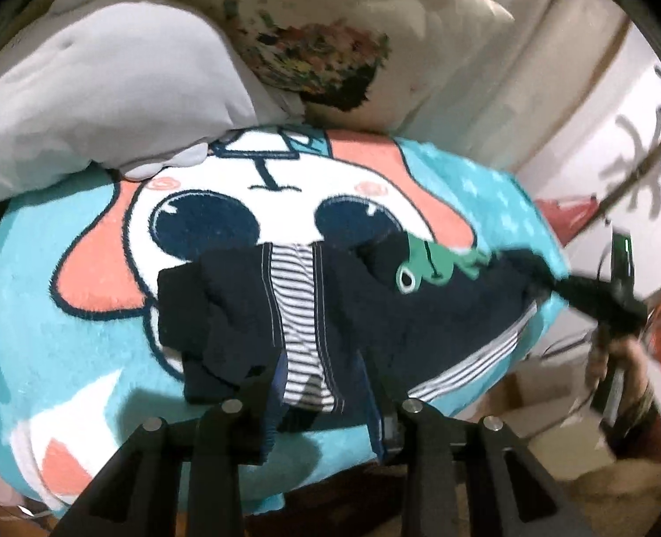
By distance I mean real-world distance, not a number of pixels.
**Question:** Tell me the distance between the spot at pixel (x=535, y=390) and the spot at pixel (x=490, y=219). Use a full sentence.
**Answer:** The spot at pixel (x=490, y=219) lies at a distance from the spot at pixel (x=535, y=390) of about 1242 millimetres.

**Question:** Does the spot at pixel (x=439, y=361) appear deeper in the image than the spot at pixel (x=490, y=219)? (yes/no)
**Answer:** No.

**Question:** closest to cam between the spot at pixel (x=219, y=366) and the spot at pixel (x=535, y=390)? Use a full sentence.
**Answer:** Comparing the spot at pixel (x=219, y=366) with the spot at pixel (x=535, y=390), the nearer to the camera is the spot at pixel (x=219, y=366).

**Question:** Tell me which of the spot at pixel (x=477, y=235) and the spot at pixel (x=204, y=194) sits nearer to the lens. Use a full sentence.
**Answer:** Measured from the camera, the closer of the spot at pixel (x=477, y=235) and the spot at pixel (x=204, y=194) is the spot at pixel (x=204, y=194).

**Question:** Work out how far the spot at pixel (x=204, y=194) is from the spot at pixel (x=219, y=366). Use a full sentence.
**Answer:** The actual distance between the spot at pixel (x=204, y=194) and the spot at pixel (x=219, y=366) is close to 177 millimetres.

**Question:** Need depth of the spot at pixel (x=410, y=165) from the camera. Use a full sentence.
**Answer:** The z-distance from the camera to the spot at pixel (x=410, y=165) is 405 millimetres.

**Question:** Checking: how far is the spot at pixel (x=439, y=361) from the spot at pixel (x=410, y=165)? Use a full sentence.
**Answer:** The straight-line distance between the spot at pixel (x=439, y=361) and the spot at pixel (x=410, y=165) is 313 millimetres.

